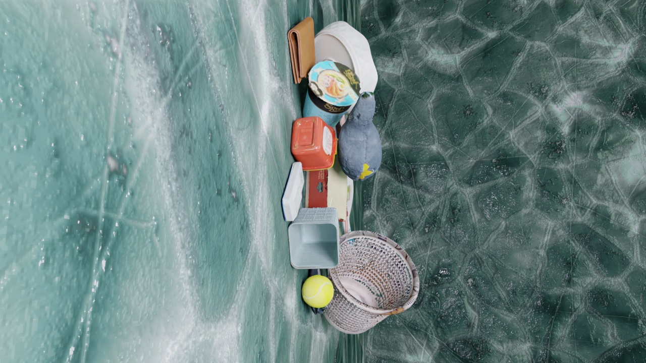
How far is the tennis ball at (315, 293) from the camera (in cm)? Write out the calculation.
Edges: (317, 274), (317, 308)
Real span parallel to the image plane: about 6.7 cm
Span in the image = 308 - 274 = 34 px
Focal length: about 460 px
Distance from the camera = focal length * real span / span in the image = 460 * 6.7 / 34 = 90.6 cm
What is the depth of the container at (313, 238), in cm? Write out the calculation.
Edges: (313, 207), (313, 269)
Real span parallel to the image plane: about 11.7 cm
Span in the image = 269 - 207 = 62 px
Distance from the camera = focal length * real span / span in the image = 460 * 11.7 / 62 = 86.8 cm
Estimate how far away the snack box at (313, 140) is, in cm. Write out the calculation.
Edges: (312, 116), (312, 171)
Real span parallel to the image plane: about 10.6 cm
Span in the image = 171 - 116 = 55 px
Distance from the camera = focal length * real span / span in the image = 460 * 10.6 / 55 = 88.7 cm
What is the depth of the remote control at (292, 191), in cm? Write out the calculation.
Edges: (298, 161), (287, 221)
Real span parallel to the image plane: about 11.0 cm
Span in the image = sqrt((298 - 287)^2 + (221 - 161)^2) = 61 px
Distance from the camera = focal length * real span / span in the image = 460 * 11.0 / 61 = 83.0 cm
